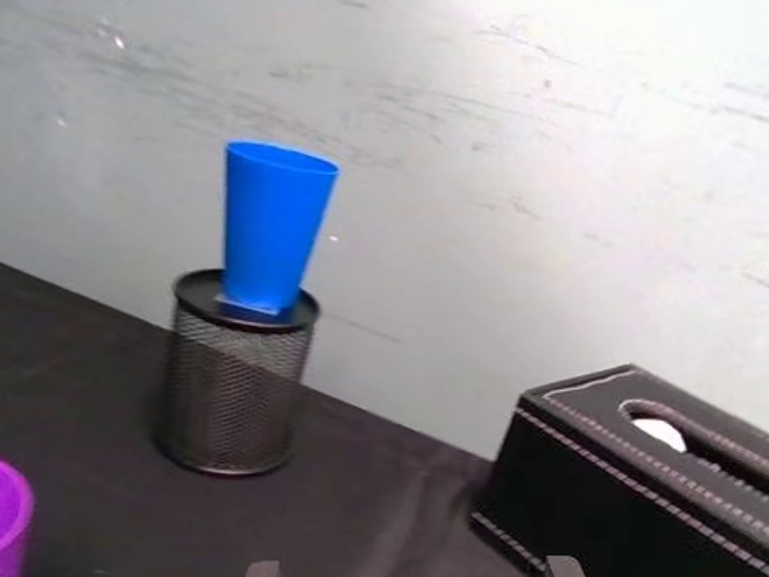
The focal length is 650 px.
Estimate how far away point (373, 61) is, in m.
0.652
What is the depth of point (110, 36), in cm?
76.2
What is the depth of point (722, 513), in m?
0.280
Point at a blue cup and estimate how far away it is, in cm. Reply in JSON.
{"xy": [280, 186], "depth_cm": 33.1}
